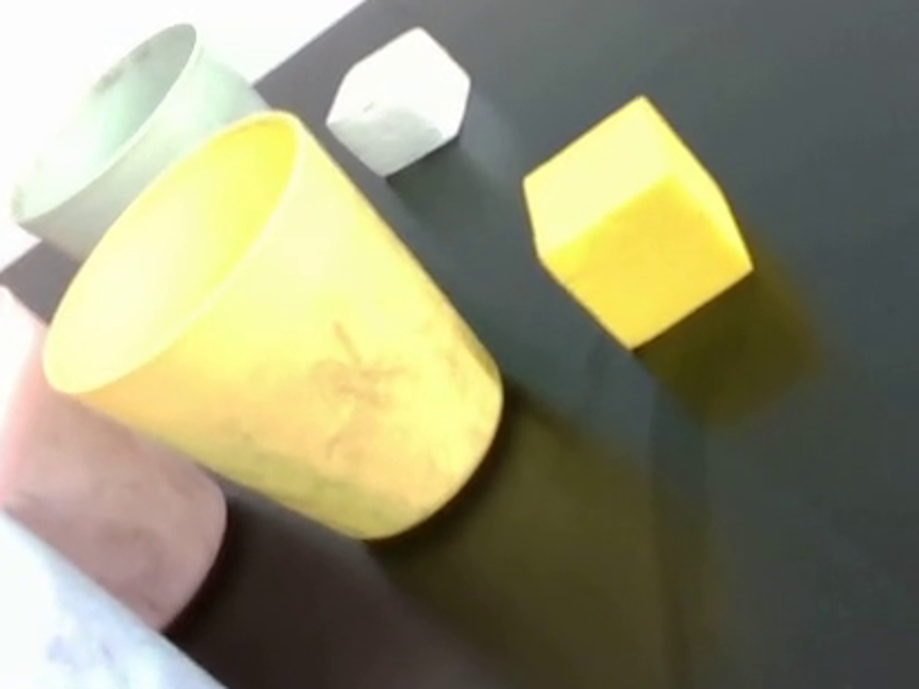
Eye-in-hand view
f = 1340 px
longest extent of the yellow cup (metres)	0.104
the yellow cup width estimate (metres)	0.069
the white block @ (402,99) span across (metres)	0.048
